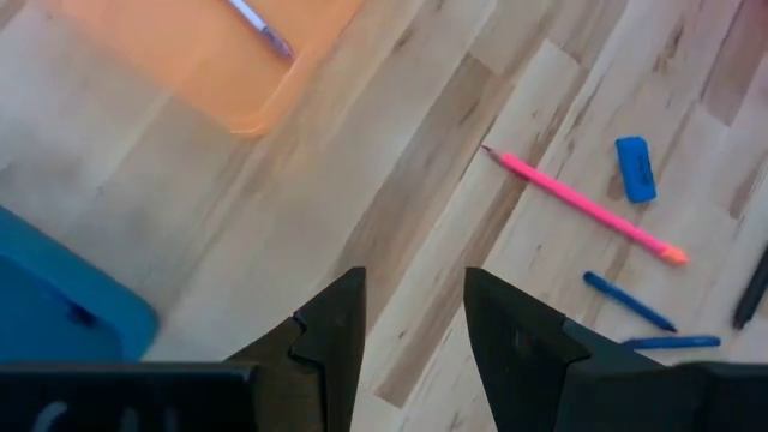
The blue crayon located at (593, 280) on the left side of the tool? Answer: no
The blue eraser located at (630, 145) on the left side of the tool? Answer: no
Compute the distance along the gripper's forward axis from the finger tips to the blue crayon located at (593, 280). Answer: 0.157 m
How far does the hand need to go straight ahead to be even with the blue eraser located at (630, 145)? Answer: 0.203 m
